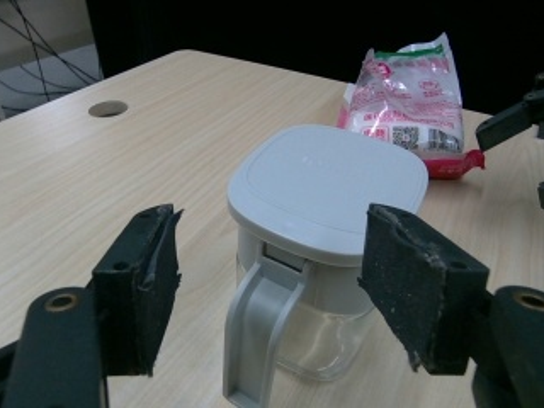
the grey handle located at column 255, row 328 distance from lens: 5.5 in
the spot at pixel column 412, row 322 z distance from camera: 3.2 in
range to the spot at pixel column 298, row 247: 5.2 in
